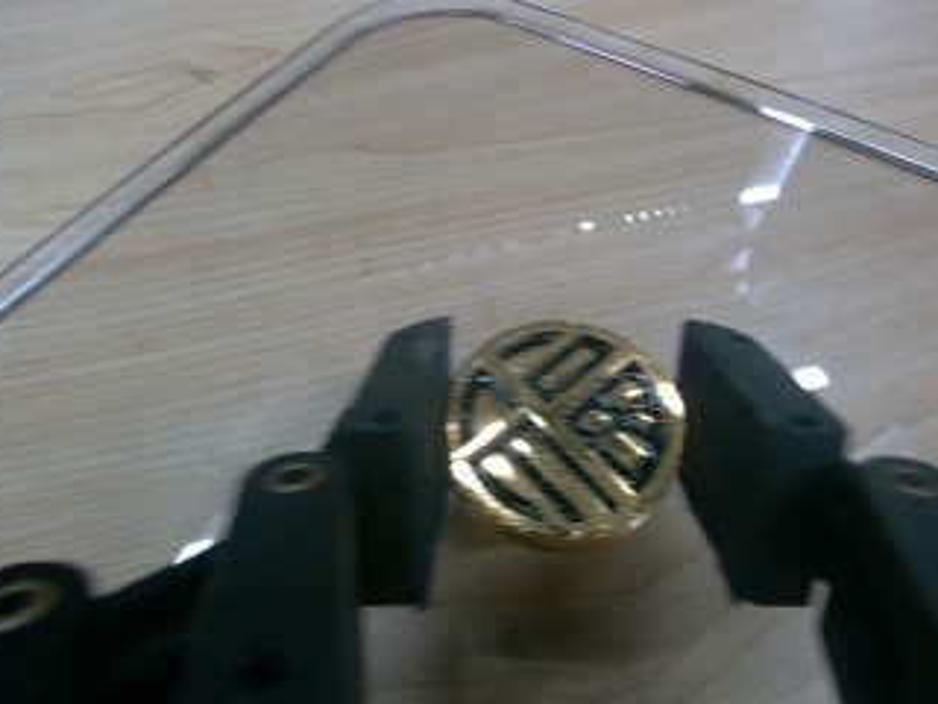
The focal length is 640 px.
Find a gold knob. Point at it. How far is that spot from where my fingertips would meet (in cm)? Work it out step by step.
Where the fingertips would meet: pixel (561, 394), depth ≈ 11.4 cm
Gold knob: pixel (564, 412), depth ≈ 8.3 cm
Forward = object depth − fingertip depth = 8.3 − 11.4 = -3.1 cm
Right of the fingertips ≈ -0.2 cm
Down from the fingertips ≈ 0.0 cm
Distance = √(forward² + right² + down²) = √((-3.1)² + (-0.2)² + 0.0²) = 3.1 cm
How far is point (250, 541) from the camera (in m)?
0.061
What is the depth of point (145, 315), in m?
0.138
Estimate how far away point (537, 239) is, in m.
0.148
